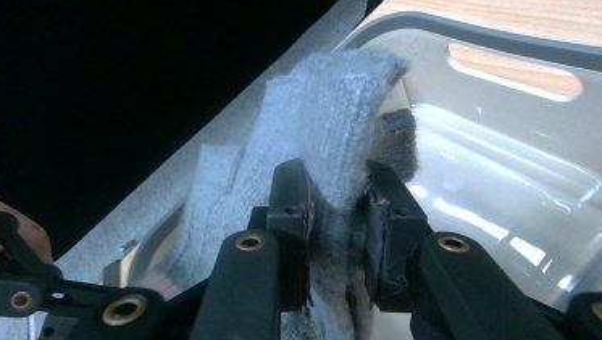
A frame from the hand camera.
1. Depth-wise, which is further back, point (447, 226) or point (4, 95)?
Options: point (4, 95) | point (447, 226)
point (4, 95)
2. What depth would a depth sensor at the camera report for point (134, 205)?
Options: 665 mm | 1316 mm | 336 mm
1316 mm
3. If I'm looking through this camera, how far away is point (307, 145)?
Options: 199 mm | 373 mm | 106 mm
106 mm
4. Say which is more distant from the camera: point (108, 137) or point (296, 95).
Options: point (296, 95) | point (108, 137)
point (108, 137)
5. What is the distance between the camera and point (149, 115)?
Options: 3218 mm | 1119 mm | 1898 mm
1119 mm
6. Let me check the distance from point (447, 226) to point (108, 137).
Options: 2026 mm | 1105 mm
1105 mm
